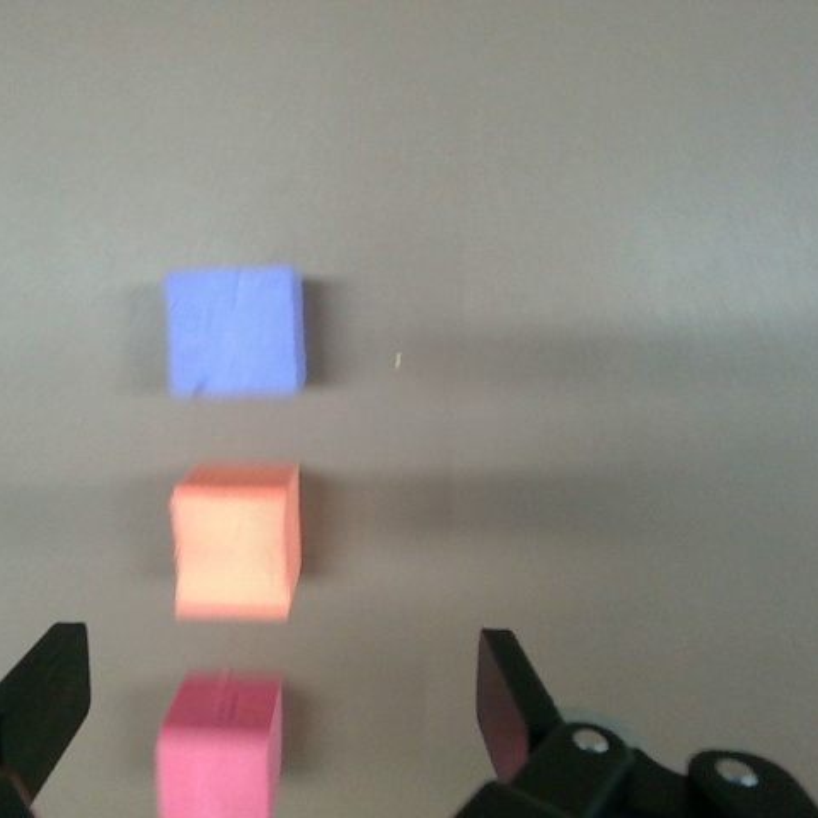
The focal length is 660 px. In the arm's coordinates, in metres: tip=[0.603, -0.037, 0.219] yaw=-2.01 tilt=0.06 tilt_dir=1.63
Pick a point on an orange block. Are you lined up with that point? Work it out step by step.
Orange block: pixel (236, 512)
Where the gripper would land: (326, 481)
Error right in the image ≈ -0.042 m
Error up in the image ≈ -0.002 m
Image right, in the arm's axes = (cos(yaw), sin(yaw)) = (cos(-2.01), sin(-2.01)) = (-0.425, -0.905)
Image up, in the arm's axes = (-sin(yaw), cos(yaw)) = (0.905, -0.425)
Move = error right * image right + error up * image up = -0.042 * (-0.425, -0.905) + (-0.002) * (0.905, -0.425) = (0.016, 0.039) m
Goal = tip + move = (0.603, -0.037) + (0.016, 0.039) = (0.619, 0.002) m
Length of the move = sqrt(0.016^2 + 0.039^2) = 0.042 m
Lined up (within 0.02 m)? 0.042 >= 0.02, so no
